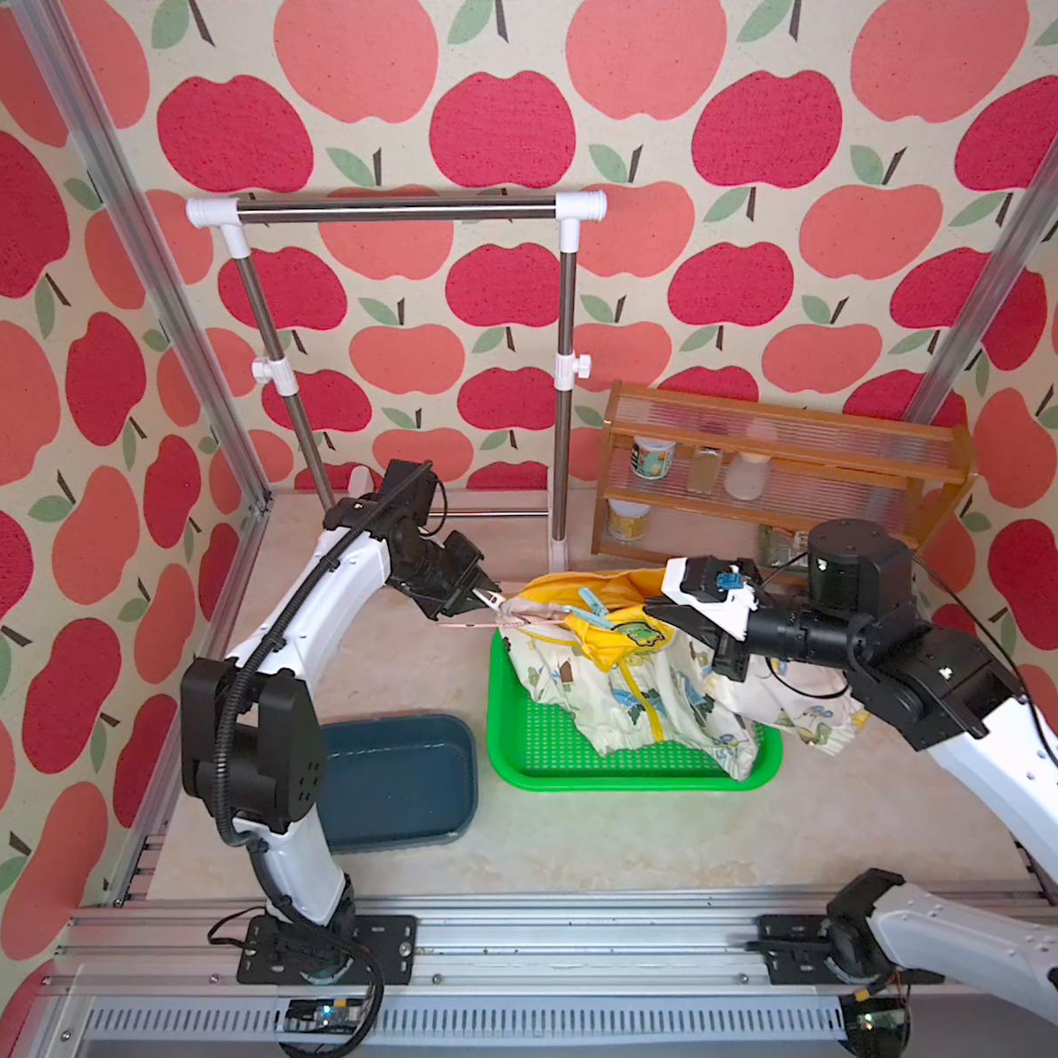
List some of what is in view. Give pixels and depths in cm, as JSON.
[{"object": "white plastic bottle", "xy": [745, 473], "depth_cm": 100.4}, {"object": "small glass jar", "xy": [705, 458], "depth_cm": 97.0}]
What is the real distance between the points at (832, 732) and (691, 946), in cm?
31.7
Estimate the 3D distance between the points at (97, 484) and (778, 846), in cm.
96.8
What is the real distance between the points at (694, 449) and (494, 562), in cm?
39.4
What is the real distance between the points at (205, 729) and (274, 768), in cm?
6.0
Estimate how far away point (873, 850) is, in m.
0.830
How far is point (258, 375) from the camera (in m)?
0.823
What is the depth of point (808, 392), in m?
1.112
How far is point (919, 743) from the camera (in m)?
0.475
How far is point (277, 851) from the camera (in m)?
0.546
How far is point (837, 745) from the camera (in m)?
0.695
